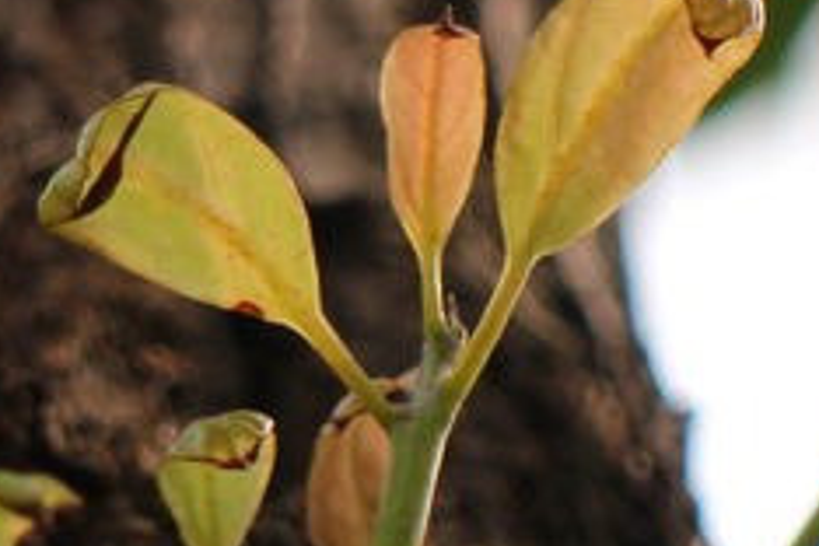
Prompt: wondering how long the leaf bud at pixel (432, 127) is
Response: Roughly 20 mm.

Prompt: Where along the depth axis is the young sprout at pixel (222, 463), counting from the camera?
Response: Roughly 314 mm.

